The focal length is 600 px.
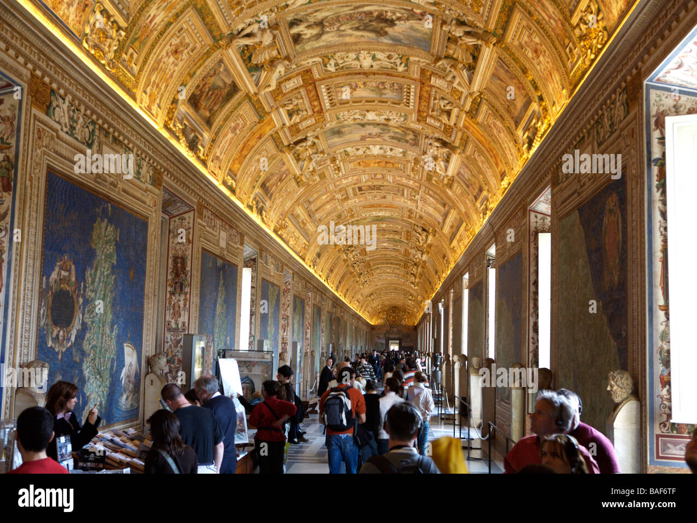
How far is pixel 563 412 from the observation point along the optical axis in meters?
5.05

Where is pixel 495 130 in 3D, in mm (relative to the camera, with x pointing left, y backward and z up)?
(-4071, -16636, 3645)

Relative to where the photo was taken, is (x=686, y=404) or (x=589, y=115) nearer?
(x=686, y=404)

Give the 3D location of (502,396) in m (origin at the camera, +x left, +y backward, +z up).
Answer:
(-4.18, -16.31, -3.68)

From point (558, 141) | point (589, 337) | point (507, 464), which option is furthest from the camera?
point (558, 141)

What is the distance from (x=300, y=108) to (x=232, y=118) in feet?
9.50

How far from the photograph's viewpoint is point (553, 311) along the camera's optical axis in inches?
465

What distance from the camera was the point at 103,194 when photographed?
10.2 m

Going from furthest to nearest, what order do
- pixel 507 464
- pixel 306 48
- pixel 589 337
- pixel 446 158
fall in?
pixel 446 158, pixel 306 48, pixel 589 337, pixel 507 464

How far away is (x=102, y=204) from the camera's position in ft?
33.5

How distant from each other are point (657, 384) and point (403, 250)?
35463mm

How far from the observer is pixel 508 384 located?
1490cm

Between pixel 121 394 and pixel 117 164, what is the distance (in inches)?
165

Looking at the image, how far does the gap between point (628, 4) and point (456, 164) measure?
43.1ft

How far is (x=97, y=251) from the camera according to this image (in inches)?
395

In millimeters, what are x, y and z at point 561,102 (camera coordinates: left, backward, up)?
(-4248, -11957, 3176)

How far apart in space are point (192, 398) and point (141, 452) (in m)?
1.18

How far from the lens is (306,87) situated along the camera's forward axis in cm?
1734

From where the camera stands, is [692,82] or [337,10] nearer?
[692,82]

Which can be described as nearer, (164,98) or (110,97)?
(110,97)

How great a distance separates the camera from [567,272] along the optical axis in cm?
1096

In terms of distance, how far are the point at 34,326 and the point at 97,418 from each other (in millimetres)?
2043

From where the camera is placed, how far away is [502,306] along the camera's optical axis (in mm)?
17653
